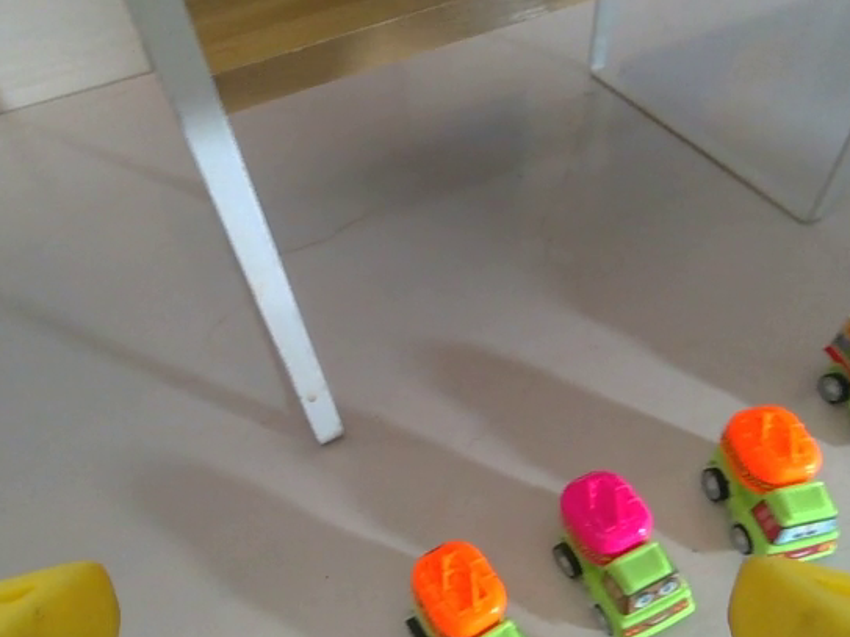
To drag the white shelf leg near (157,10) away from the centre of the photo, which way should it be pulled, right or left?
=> Left
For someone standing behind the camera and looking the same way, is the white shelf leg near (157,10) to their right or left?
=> Left
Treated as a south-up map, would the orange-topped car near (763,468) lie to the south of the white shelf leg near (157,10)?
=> No
